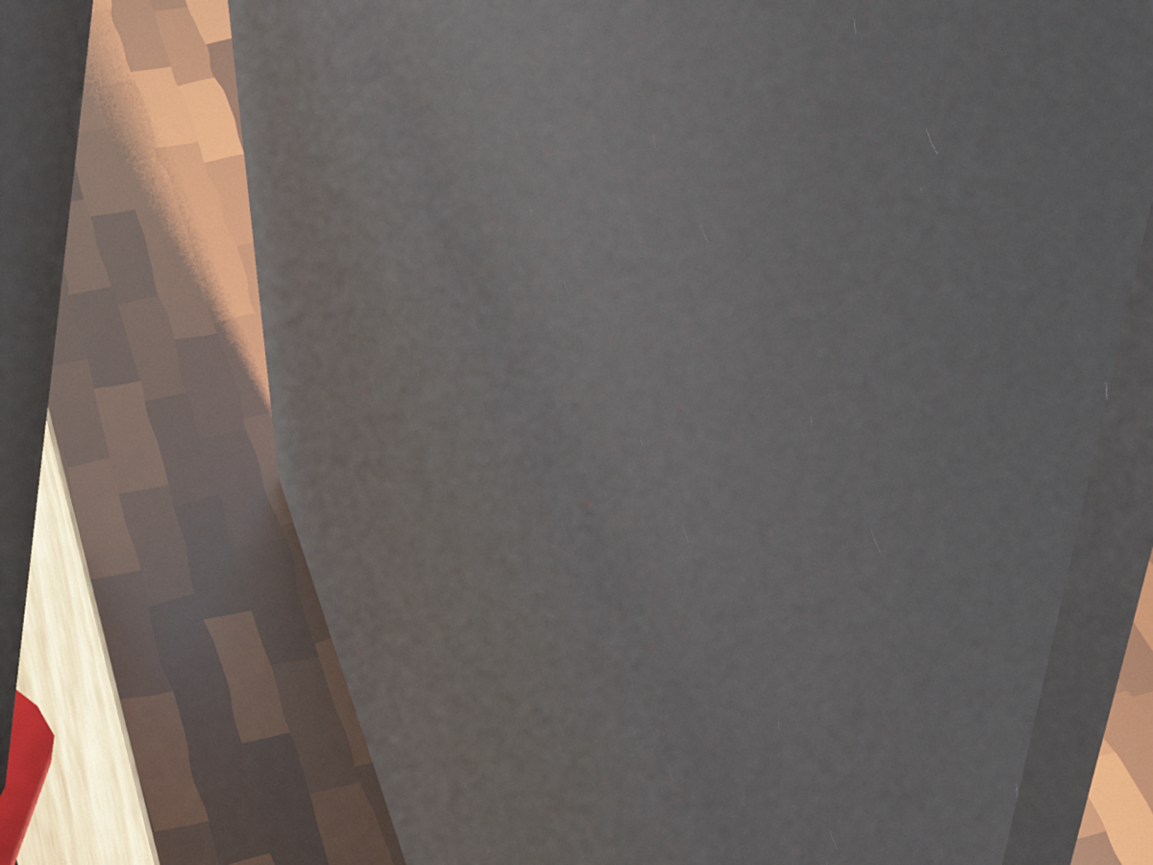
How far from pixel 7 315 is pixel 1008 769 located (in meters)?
0.258

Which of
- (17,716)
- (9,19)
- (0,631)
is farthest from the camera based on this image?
(17,716)

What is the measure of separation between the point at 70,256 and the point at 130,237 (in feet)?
0.185

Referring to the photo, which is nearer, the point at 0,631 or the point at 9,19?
the point at 9,19

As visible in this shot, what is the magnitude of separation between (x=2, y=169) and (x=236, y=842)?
1.330m

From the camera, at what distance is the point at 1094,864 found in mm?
1740

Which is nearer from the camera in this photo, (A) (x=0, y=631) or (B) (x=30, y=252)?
(B) (x=30, y=252)

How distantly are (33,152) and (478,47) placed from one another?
0.514 meters

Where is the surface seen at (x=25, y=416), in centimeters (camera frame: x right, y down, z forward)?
(-11.9, -0.3, 52.7)

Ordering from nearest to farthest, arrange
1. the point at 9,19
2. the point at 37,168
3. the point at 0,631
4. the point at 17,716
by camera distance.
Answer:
the point at 9,19 < the point at 37,168 < the point at 0,631 < the point at 17,716

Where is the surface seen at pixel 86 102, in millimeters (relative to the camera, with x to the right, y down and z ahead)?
(-473, -319, 2363)

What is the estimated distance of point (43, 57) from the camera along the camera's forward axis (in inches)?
17.81

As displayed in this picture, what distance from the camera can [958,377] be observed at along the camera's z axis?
0.563 meters

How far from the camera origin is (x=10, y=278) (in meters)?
0.489

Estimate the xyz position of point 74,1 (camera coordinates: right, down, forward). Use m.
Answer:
(-0.092, -0.079, 0.450)

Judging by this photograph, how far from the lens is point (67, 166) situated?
0.485m

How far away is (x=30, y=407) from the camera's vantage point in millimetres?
526

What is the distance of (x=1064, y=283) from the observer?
1.637 feet

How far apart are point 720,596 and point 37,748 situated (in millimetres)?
237

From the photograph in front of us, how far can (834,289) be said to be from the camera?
0.631m

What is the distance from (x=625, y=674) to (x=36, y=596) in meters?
0.229

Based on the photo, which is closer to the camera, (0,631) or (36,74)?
(36,74)

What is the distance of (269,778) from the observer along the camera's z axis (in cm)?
178.6
